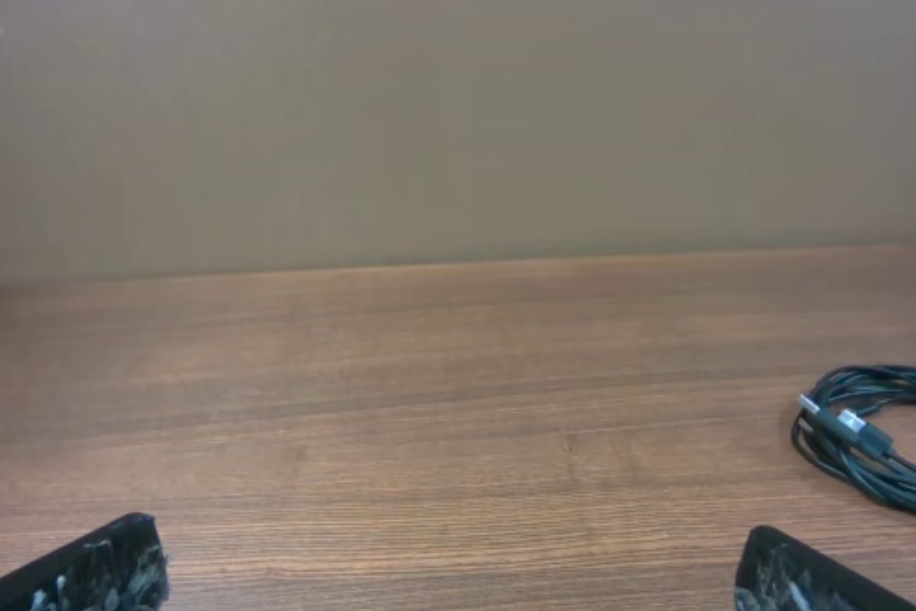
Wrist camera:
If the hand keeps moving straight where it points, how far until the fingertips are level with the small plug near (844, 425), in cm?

Looks like 21.2 cm.

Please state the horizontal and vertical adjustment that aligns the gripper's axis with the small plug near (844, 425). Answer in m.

The alignment correction needed for the small plug near (844, 425) in the tool frame is 0.218 m right and 0.122 m down.

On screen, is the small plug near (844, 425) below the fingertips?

No.

